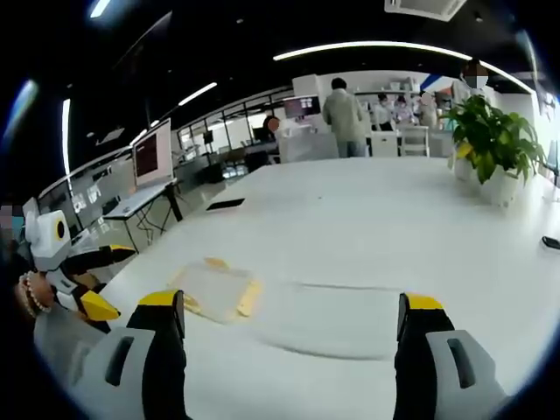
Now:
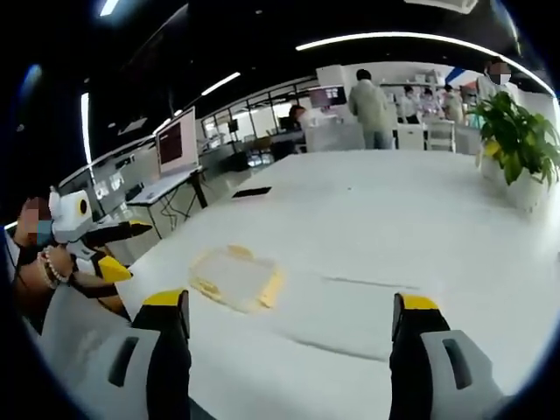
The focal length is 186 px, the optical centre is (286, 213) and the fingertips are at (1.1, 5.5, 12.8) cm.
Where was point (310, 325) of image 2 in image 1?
[289, 331]
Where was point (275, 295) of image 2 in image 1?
[252, 304]
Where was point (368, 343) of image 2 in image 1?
[348, 345]
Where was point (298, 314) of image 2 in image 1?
[277, 321]
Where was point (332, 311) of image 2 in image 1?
[309, 316]
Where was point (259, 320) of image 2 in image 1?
[239, 329]
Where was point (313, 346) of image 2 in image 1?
[293, 351]
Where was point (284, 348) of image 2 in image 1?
[267, 355]
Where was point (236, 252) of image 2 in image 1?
[213, 264]
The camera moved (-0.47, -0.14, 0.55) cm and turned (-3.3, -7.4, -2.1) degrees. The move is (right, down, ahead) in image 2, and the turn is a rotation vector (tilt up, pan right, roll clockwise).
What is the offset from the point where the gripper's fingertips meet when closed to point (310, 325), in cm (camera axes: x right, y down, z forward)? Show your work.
Match in image 1: (289, 331)
Lens distortion: too large to triangulate
Depth by eye ≈ 20.1 cm
Right of the camera ≈ 3.0 cm
Down from the camera ≈ 14.0 cm
From the fingertips = (right, down, depth) - fingertips = (3.0, 14.0, 20.1) - (1.1, 5.5, 12.8) = (1.9, 8.5, 7.3) cm
Between the fingers? no
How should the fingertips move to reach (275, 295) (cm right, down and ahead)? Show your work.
Match in image 1: (252, 304)
Lens distortion: small
Without the rotation = (252, 304) rotated by (3.3, 7.4, 2.1) degrees = (274, 289)
Disparity in y = 289 - 295 = -6 px, too small to triangulate
Depth by eye ≈ 25.6 cm
Right of the camera ≈ -1.7 cm
Down from the camera ≈ 12.2 cm
From the fingertips = (right, down, depth) - fingertips = (-1.7, 12.2, 25.6) - (1.1, 5.5, 12.8) = (-2.8, 6.7, 12.8) cm
Between the fingers? no
